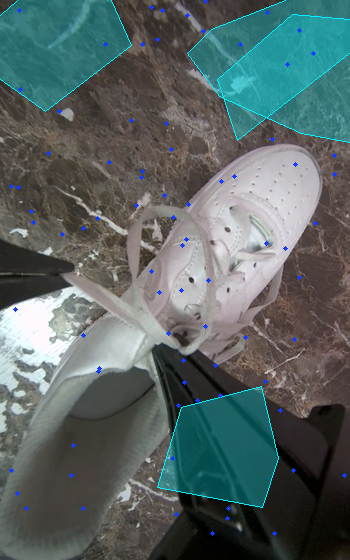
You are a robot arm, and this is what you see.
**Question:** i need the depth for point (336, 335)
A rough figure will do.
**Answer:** 246 mm

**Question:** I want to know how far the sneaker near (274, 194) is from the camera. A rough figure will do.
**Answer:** 136 mm

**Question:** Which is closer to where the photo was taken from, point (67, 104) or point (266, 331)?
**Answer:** Point (67, 104)

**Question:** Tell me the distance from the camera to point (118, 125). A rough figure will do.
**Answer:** 164 mm

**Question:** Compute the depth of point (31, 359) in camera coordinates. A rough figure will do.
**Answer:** 188 mm

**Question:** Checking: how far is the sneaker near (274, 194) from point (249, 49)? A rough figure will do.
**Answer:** 144 mm

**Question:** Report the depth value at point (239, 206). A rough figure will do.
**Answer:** 127 mm

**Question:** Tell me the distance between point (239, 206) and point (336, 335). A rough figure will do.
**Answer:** 227 mm

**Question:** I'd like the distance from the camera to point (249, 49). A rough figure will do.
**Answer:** 171 mm

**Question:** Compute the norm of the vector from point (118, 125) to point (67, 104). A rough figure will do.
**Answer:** 37 mm

